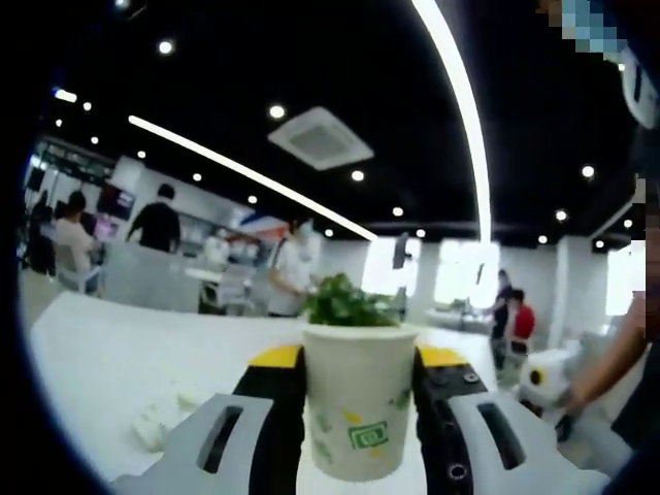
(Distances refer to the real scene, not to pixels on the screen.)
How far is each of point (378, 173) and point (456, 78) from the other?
2.23 metres

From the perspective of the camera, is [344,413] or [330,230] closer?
[344,413]

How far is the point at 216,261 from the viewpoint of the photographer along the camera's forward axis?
3.69m

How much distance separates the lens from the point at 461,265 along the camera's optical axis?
498.5 cm

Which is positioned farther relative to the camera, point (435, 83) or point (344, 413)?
point (435, 83)

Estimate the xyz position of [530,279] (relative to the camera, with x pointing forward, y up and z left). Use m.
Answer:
(3.934, -0.623, -4.227)

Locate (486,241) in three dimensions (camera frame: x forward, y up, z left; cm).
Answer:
(469.3, 29.4, -328.1)

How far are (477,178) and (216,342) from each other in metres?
2.95

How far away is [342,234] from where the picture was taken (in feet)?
21.65

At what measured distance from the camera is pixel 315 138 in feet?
7.26

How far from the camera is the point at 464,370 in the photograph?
0.07 metres

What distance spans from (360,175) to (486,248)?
3.72 metres

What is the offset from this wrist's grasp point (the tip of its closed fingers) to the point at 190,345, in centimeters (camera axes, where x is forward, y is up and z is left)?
(37.6, -23.7, 50.4)

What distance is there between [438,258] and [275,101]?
16.306 ft

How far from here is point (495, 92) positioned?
1254 millimetres

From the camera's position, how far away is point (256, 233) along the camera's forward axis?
5282 mm

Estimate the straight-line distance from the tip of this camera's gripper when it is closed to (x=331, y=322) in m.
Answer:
0.61

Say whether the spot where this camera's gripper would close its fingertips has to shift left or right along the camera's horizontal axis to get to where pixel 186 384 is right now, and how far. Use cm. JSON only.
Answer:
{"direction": "left", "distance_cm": 36.5}

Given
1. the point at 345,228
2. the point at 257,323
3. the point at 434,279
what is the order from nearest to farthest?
1. the point at 257,323
2. the point at 434,279
3. the point at 345,228

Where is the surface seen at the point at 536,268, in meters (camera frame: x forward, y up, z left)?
(3.900, -0.357, -4.423)

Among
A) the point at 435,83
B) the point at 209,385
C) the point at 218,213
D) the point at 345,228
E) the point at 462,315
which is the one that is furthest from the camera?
the point at 345,228

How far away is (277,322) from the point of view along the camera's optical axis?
1.15m

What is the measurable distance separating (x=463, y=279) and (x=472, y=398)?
18.192 feet

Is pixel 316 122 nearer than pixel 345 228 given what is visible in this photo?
Yes

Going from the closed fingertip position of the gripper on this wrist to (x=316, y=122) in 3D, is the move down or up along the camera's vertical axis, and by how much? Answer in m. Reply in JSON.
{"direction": "up", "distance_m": 1.382}

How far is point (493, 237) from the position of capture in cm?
468.7

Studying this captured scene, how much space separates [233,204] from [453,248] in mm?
5639
